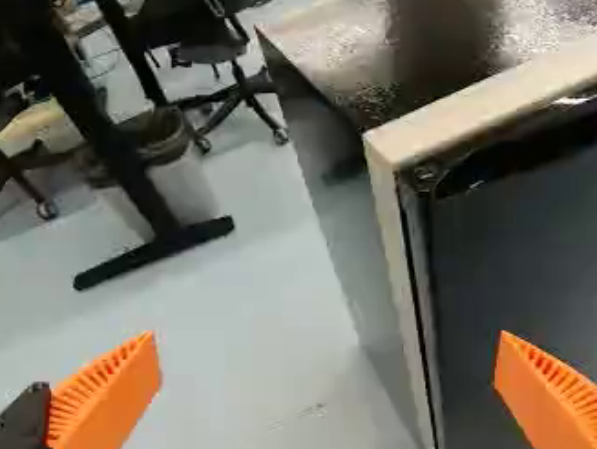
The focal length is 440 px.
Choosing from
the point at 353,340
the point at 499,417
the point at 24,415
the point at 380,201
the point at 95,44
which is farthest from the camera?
the point at 95,44

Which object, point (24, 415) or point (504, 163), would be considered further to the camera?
point (504, 163)

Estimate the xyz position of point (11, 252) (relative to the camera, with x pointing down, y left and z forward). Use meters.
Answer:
(0.116, 1.134, 1.808)

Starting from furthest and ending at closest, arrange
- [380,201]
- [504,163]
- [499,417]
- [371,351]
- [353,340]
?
[353,340] > [371,351] > [499,417] > [380,201] > [504,163]

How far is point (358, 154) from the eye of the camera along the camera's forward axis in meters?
0.358

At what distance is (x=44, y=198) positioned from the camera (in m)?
1.931

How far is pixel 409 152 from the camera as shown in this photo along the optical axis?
0.976 feet

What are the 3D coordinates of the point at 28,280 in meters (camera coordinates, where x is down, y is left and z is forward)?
(0.206, 0.976, 1.643)

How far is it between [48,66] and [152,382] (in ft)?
3.303

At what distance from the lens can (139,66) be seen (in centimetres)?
210.2

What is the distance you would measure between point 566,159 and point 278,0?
3.420 m

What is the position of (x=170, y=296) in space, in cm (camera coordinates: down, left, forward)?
(22.7, 39.4, 137.7)

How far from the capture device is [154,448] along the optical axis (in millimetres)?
1034

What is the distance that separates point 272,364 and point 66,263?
97.4 centimetres

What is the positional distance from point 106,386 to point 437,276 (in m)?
0.248

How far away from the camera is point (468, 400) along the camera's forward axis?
484mm

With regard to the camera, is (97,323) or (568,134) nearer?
(568,134)

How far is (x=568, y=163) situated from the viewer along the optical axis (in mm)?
295

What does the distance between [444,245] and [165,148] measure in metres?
1.148

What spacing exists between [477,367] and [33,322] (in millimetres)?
1483

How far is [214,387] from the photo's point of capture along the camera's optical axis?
1103mm

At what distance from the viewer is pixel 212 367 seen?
1148 mm

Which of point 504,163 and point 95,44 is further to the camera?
point 95,44
